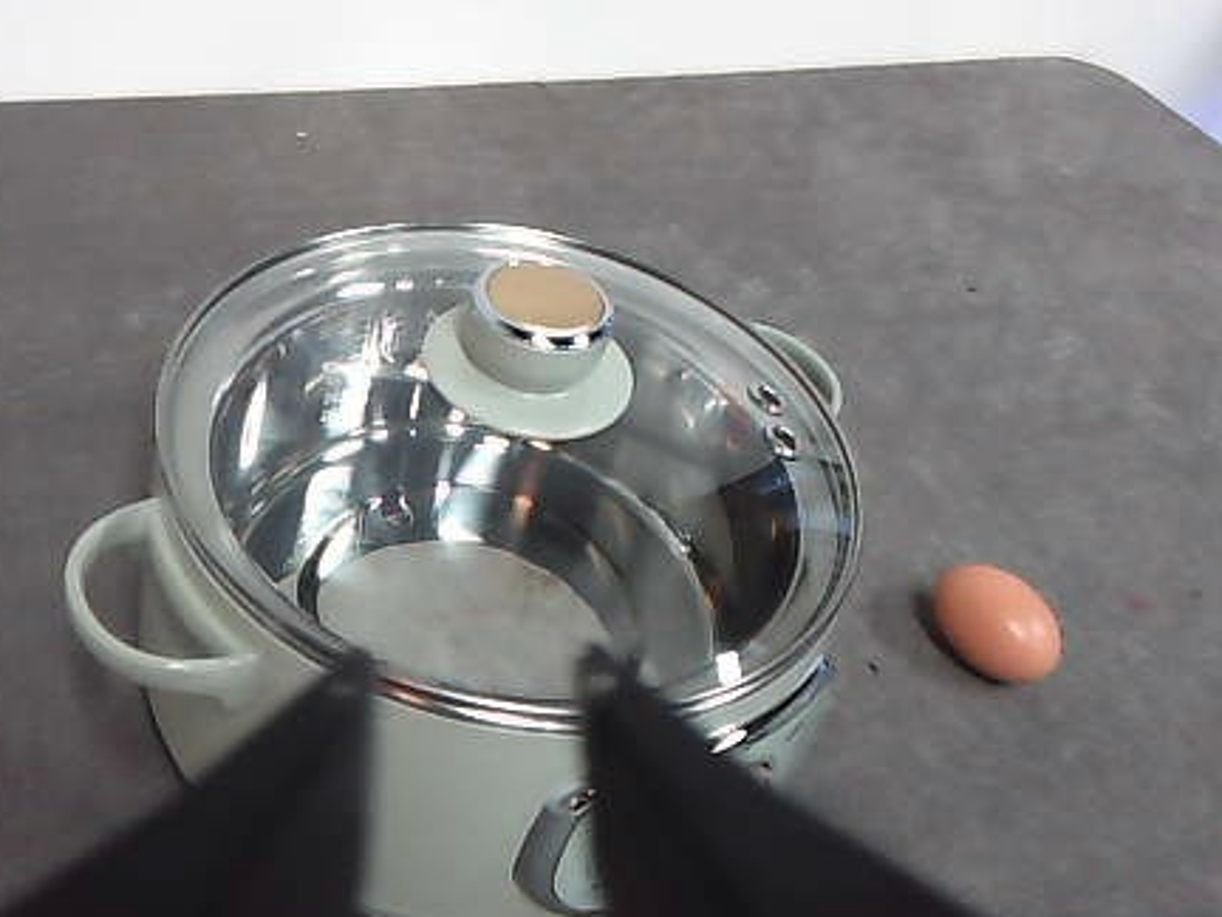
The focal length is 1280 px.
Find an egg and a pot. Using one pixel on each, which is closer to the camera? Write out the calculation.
Egg: at (994, 612), depth: about 55.6 cm
Pot: at (346, 391), depth: about 49.1 cm
Comparison: 49.1 < 55.6
Closer to the camera: pot
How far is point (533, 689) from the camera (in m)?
0.49
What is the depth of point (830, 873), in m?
0.09
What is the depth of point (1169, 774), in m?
0.55
